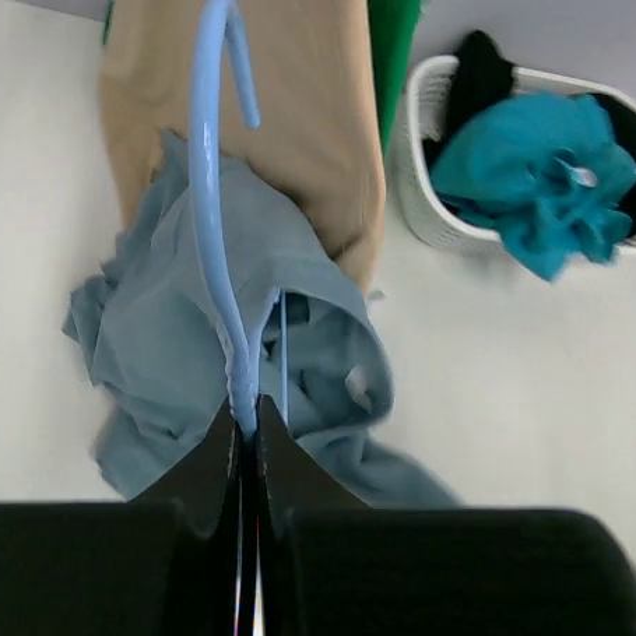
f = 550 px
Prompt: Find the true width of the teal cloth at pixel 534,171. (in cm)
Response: 20.7

